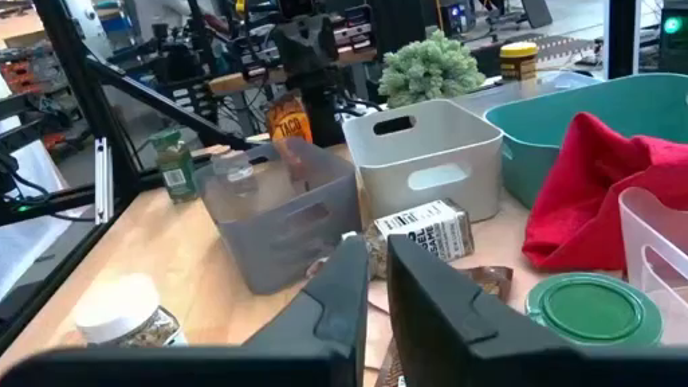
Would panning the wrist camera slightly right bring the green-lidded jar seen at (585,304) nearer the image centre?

yes

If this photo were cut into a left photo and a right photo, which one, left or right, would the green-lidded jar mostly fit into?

right

